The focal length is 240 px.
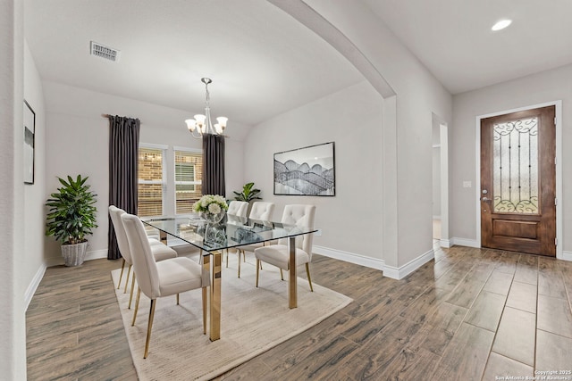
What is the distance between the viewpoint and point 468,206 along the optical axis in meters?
4.43

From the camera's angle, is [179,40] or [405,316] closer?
[405,316]

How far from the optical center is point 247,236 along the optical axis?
7.18 feet

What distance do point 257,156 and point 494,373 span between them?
4921 millimetres

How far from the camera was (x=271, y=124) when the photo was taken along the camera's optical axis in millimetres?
5195

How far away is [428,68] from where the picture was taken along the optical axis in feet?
11.9

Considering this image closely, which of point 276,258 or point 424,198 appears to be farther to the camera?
point 424,198

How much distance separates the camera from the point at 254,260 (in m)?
3.83

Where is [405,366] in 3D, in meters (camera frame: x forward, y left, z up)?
(1.50, -0.75, -1.10)

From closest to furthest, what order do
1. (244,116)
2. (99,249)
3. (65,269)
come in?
(65,269) → (99,249) → (244,116)

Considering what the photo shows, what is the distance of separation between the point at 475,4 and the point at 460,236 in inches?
147

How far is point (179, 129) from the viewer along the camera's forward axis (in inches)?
194

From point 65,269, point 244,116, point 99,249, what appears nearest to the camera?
point 65,269

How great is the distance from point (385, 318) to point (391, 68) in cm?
265

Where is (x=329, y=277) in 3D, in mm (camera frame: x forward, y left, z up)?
(3041, -550, -1099)

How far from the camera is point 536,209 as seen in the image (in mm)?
3736

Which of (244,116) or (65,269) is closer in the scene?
(65,269)

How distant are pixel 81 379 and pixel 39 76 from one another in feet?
12.4

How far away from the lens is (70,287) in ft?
9.02

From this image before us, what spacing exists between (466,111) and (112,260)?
670 centimetres

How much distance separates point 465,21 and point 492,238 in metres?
3.51

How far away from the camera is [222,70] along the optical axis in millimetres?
3131

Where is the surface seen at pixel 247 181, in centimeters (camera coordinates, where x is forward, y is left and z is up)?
(590, 96, 22)
